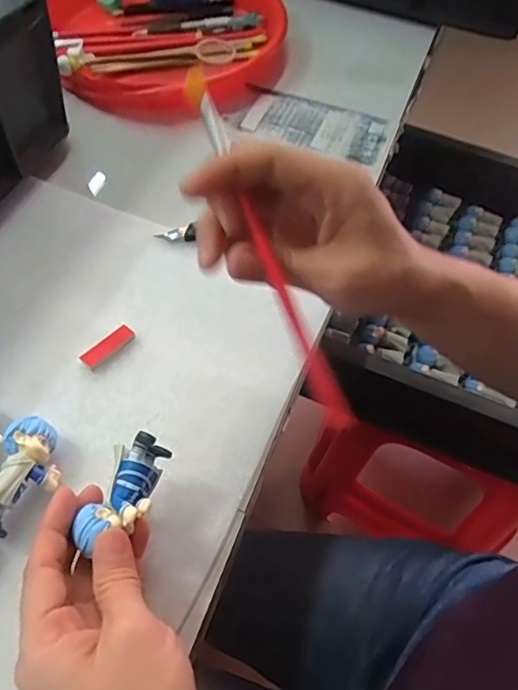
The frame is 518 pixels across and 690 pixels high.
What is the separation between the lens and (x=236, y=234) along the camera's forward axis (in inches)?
9.42

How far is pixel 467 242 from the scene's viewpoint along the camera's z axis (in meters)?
0.746

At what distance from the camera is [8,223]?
414mm

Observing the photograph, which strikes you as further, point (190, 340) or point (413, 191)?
point (413, 191)

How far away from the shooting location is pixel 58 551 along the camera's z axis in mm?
245

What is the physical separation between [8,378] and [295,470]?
82.1 centimetres

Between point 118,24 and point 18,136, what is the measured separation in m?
0.213

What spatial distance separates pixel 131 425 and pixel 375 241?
7.18 inches

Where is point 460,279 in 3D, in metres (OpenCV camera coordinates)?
(0.105, -0.034, 0.282)

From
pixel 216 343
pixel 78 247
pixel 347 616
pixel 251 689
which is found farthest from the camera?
pixel 251 689

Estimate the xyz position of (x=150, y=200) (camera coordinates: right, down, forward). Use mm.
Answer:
(-109, -144, 541)

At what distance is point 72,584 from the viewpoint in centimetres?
25.5

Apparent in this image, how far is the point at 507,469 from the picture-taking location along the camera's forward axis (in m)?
0.600

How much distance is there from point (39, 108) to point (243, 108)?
0.611ft

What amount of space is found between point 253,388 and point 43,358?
0.454ft

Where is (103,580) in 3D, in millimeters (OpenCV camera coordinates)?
(-70, 105, 241)

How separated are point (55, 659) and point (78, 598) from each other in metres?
0.045

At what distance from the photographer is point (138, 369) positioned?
13.73 inches

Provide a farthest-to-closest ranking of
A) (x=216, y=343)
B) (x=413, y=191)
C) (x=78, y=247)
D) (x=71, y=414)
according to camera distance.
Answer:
(x=413, y=191)
(x=78, y=247)
(x=216, y=343)
(x=71, y=414)

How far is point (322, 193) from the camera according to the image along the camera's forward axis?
23.3cm

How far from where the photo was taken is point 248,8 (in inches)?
23.68

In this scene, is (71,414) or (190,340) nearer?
(71,414)

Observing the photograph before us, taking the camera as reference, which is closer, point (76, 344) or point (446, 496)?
point (76, 344)
